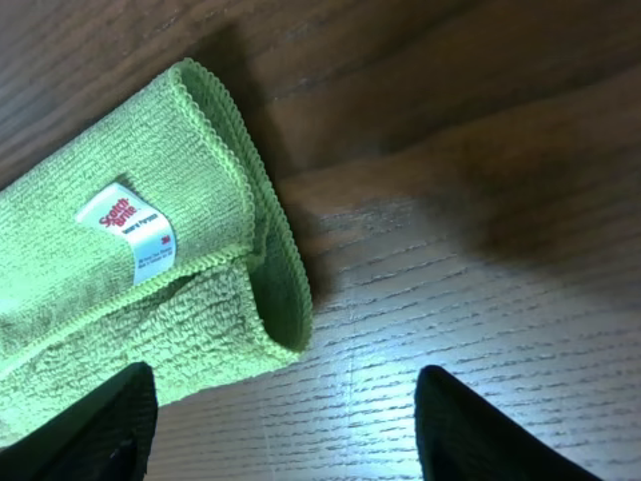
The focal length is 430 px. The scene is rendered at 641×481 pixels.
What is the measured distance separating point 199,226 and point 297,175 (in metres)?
0.034

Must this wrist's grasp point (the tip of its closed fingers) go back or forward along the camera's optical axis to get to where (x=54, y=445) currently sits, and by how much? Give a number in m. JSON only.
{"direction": "back", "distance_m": 0.035}

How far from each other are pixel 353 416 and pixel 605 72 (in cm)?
12.1

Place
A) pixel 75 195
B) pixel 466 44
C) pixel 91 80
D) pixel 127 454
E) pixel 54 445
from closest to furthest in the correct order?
1. pixel 54 445
2. pixel 127 454
3. pixel 466 44
4. pixel 75 195
5. pixel 91 80

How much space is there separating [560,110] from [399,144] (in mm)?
39

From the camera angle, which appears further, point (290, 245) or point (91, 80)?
point (91, 80)

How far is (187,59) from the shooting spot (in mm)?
122

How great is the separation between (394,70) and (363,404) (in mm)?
104

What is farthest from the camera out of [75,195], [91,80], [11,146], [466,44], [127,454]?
[11,146]

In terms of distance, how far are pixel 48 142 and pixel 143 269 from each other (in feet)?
0.261

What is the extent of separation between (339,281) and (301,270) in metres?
0.013

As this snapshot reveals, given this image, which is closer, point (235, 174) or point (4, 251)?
point (235, 174)

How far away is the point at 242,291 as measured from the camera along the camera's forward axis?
0.116 m

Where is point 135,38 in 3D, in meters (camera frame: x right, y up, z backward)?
(-0.065, 0.072, -0.147)

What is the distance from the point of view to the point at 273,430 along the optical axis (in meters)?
0.161

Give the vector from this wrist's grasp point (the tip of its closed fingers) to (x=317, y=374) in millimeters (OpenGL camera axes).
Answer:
(7, -12, -55)

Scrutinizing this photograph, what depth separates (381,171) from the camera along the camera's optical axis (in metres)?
0.129

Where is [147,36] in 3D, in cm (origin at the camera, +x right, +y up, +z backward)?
(-6.0, 7.1, -14.6)

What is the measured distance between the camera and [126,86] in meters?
0.152

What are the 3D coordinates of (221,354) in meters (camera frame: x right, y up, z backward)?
(-0.028, -0.032, -0.120)

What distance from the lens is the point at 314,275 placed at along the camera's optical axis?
14.3cm

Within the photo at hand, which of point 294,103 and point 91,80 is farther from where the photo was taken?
point 91,80

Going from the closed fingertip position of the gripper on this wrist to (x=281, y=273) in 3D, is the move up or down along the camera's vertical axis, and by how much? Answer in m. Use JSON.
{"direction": "up", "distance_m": 0.024}

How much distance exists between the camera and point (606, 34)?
0.347ft

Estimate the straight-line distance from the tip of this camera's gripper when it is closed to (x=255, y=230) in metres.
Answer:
0.050

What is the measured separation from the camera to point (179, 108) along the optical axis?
4.54 inches

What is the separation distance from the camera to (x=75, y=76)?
160mm
